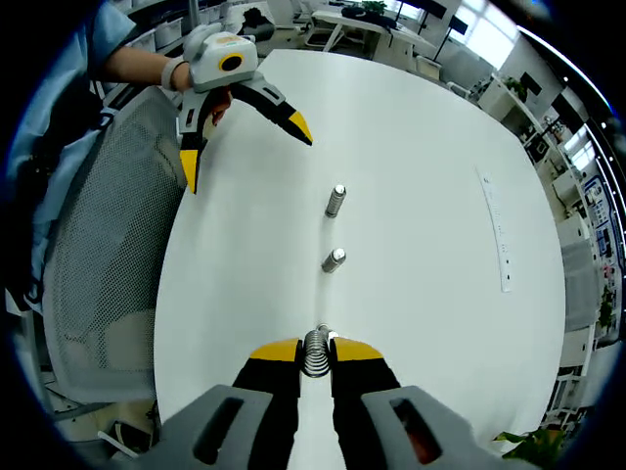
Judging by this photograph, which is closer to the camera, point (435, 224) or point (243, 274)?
point (243, 274)

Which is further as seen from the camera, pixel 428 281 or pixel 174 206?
pixel 174 206

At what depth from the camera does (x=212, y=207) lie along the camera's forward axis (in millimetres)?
263

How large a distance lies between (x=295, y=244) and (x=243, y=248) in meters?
0.068

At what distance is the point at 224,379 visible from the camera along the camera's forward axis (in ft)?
0.639

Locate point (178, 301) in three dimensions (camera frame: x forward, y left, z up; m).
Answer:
(0.217, 0.180, -0.076)

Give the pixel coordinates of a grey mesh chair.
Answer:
(109, 246)

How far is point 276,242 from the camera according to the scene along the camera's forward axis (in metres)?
0.258

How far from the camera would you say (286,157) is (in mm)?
303

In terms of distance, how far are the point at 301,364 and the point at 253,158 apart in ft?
0.976

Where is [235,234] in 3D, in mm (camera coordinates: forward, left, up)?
(255, 106, 11)

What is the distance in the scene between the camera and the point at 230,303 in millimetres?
227

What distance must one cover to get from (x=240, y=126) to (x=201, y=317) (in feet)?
1.060

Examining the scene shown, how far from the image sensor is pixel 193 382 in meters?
0.185

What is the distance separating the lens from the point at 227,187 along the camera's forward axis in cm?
27.6

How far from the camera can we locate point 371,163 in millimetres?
319

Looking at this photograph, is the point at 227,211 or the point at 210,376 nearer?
the point at 210,376

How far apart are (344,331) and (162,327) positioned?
0.241 metres
